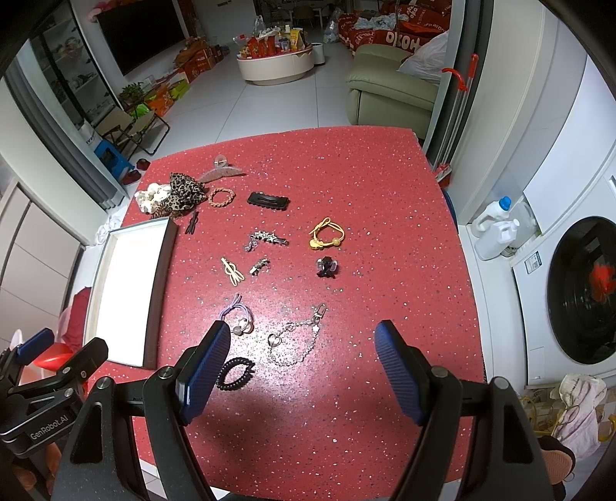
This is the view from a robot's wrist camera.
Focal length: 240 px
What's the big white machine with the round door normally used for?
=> washing clothes
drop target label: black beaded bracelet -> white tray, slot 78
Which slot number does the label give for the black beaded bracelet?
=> slot 78
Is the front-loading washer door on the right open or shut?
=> shut
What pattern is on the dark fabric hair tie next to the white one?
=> It has a leopard-style spotted print.
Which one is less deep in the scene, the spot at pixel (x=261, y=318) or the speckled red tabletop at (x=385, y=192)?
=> spot at pixel (x=261, y=318)
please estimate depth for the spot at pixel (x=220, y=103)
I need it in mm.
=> 1839
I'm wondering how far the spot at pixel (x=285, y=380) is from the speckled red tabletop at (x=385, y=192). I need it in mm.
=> 370
